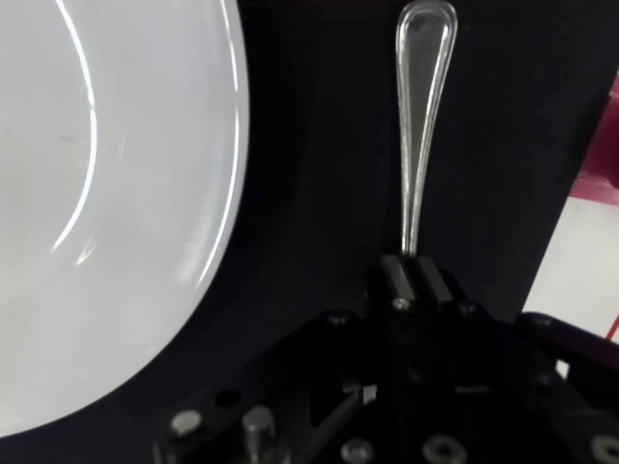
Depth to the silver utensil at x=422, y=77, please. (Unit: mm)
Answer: 140 millimeters
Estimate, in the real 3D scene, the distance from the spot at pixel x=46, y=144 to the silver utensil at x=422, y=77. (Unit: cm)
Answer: 11.8 centimeters
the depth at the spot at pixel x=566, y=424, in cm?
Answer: 7.4 centimeters
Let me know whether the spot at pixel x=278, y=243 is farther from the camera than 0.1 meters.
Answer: yes
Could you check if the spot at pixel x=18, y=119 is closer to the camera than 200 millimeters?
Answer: yes
